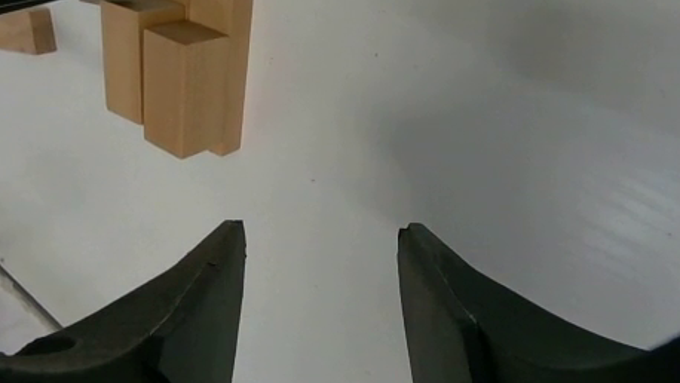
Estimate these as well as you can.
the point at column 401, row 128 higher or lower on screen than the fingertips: Higher
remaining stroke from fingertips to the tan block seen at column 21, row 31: 0.191 metres
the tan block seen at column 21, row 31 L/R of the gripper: Left
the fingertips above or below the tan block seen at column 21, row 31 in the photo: Below
